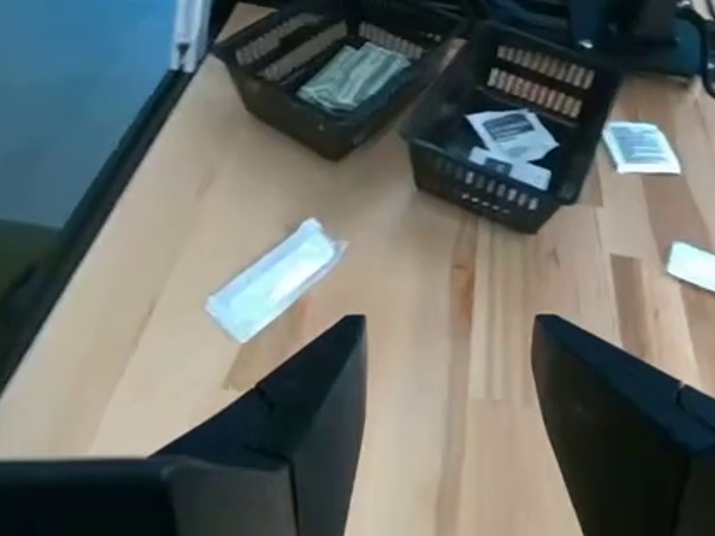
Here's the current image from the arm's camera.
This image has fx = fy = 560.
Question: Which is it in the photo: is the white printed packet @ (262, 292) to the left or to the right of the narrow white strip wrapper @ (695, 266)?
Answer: Left.

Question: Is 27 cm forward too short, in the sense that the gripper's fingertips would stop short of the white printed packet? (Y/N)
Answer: N.

